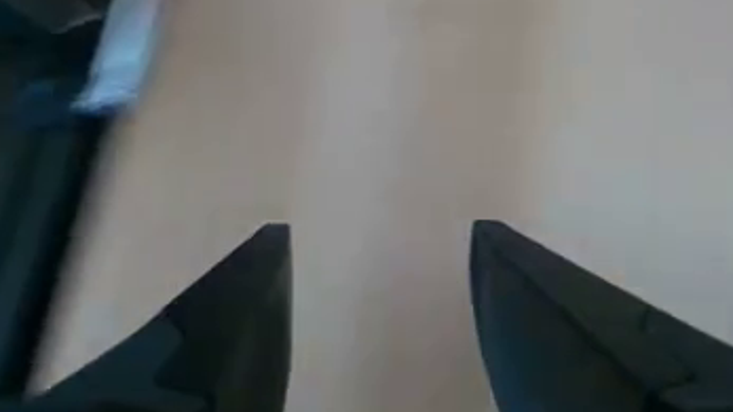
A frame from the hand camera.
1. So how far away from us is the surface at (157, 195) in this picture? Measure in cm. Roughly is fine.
15
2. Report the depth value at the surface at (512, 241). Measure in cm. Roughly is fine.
10
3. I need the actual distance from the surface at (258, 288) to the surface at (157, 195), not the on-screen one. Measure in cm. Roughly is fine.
8
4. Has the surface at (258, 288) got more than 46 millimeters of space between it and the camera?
Yes
